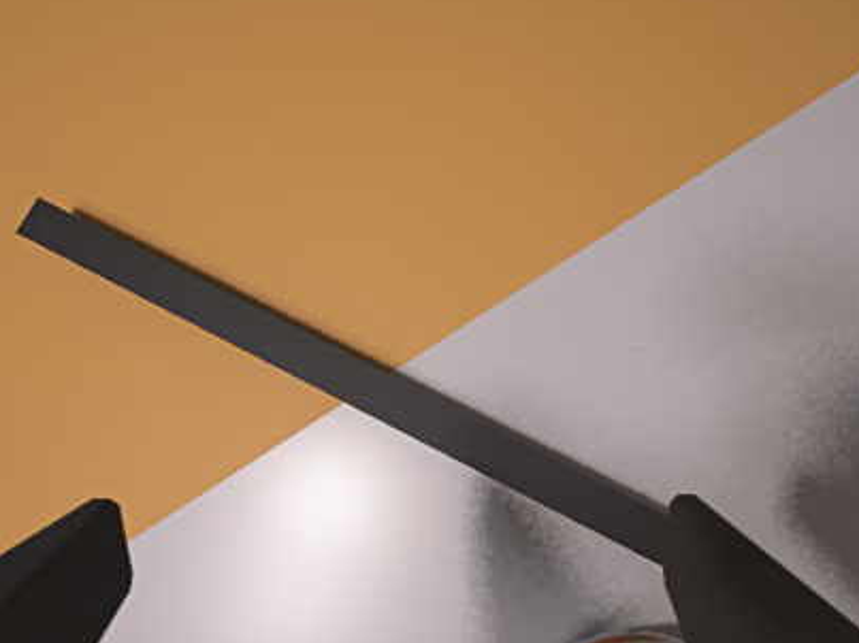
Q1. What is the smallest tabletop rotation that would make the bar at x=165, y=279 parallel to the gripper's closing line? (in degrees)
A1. 27 deg

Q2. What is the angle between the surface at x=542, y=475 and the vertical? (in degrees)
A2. 90 deg

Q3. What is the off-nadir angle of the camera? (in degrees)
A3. 14 deg

